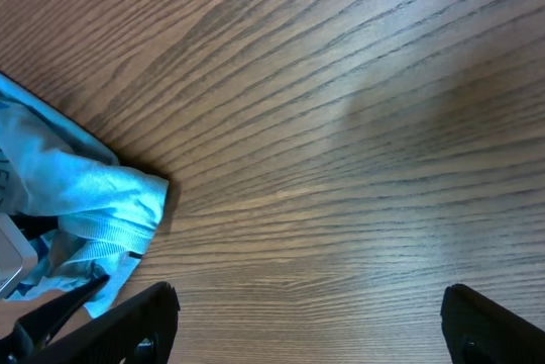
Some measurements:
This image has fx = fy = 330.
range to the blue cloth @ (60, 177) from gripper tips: 9.3 inches
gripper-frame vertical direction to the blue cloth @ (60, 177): down
